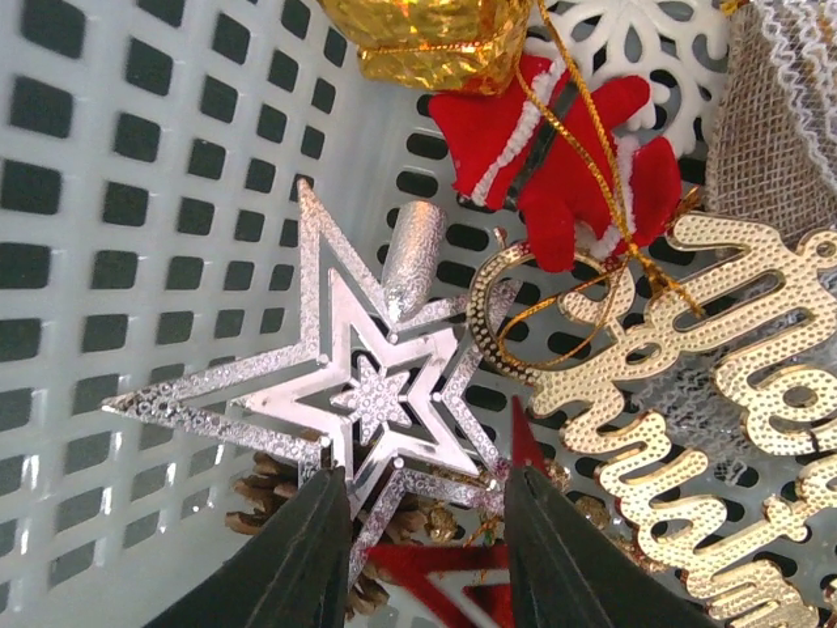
From the camera's view, would pushing the gold script ornament seen at [770, 296] on its right side make it slide toward the silver star seen at [381, 398]?
Answer: Yes.
If this photo were mirrored horizontally, would the pine cone seen at [262, 491] appear to the right or left of the gold script ornament seen at [770, 296]?
Answer: Right.
